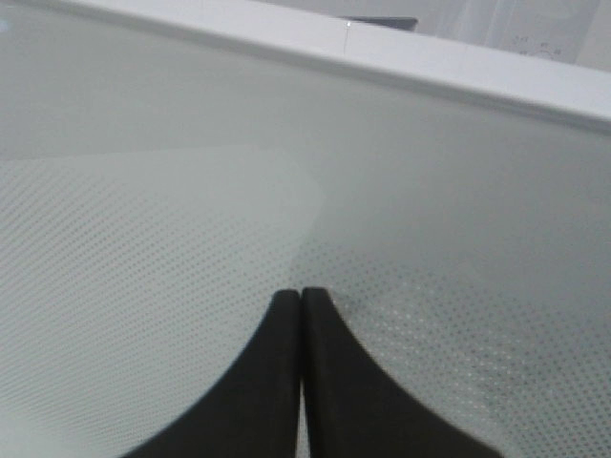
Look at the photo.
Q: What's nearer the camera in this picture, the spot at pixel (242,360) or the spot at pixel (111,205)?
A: The spot at pixel (242,360).
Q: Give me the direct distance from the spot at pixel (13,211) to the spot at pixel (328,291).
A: Approximately 4 inches.
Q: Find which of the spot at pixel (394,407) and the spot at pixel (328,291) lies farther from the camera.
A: The spot at pixel (328,291).
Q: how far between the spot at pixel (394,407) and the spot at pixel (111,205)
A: Approximately 4 inches.
